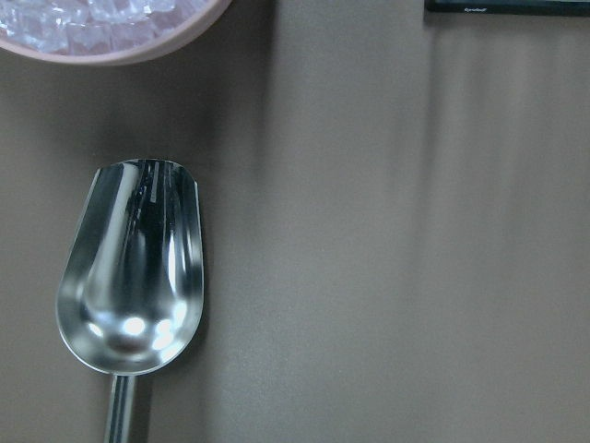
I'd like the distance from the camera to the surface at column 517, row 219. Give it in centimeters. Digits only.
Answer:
33.1
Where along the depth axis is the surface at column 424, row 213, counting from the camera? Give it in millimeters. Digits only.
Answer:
328
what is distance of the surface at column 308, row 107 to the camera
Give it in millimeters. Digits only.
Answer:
316
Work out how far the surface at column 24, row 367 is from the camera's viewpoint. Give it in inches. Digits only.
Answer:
13.0
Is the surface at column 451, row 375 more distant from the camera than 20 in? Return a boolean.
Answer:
false
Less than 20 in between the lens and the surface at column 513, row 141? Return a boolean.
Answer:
true
